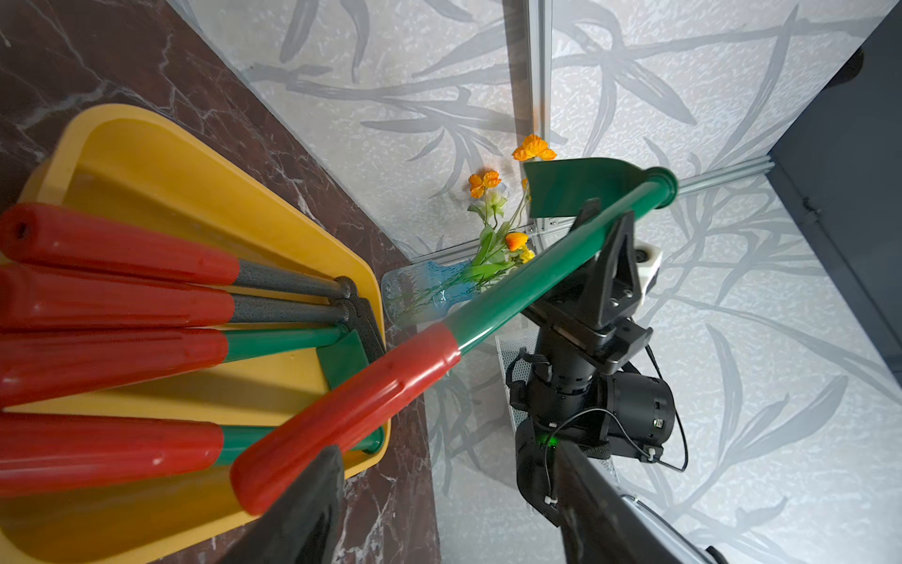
Input: Would tapping the red grip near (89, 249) from the left move it closer to the middle of the image?
Output: Yes.
Input: A caption banner slides in from one edge of the photo. From which edge, bottom or top, must it come to cover the red grip before the red handle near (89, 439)?
Output: Top.
